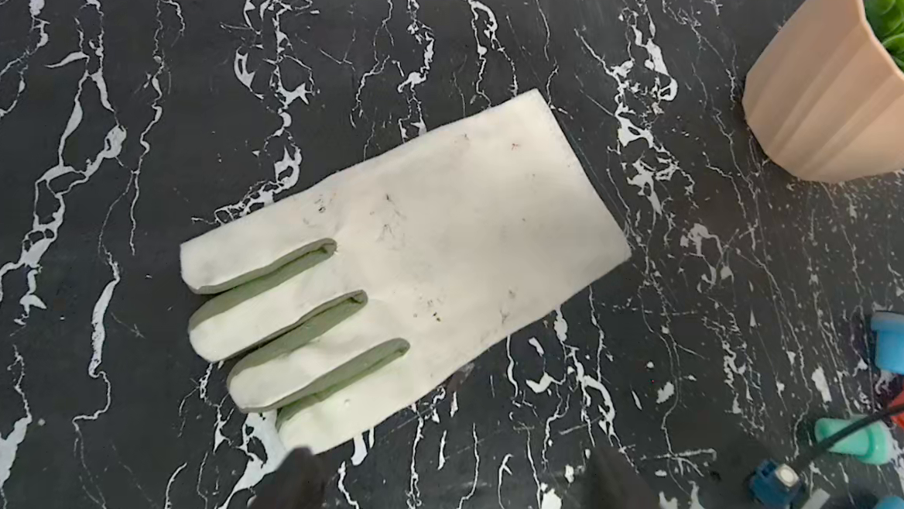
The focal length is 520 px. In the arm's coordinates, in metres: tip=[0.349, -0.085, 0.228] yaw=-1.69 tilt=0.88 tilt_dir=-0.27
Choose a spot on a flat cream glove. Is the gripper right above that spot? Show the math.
Flat cream glove: pixel (415, 244)
Where the gripper would land: (390, 434)
Offset right in the image ≈ 0.009 m
Offset up in the image ≈ 0.101 m
Image right, in the arm's axes = (cos(yaw), sin(yaw)) = (cos(-1.69), sin(-1.69)) = (-0.119, -0.993)
Image up, in the arm's axes = (-sin(yaw), cos(yaw)) = (0.993, -0.119)
Move = offset right · image right + offset up · image up = 0.009 · (-0.119, -0.993) + 0.101 · (0.993, -0.119) = (0.099, -0.021) m
New position = tip + move = (0.349, -0.085) + (0.099, -0.021) = (0.448, -0.106) m
Length of the move = √(0.099² + (-0.021)²) = 0.101 m
Lined up (within 0.02 m)? 0.101 ≥ 0.02, so no
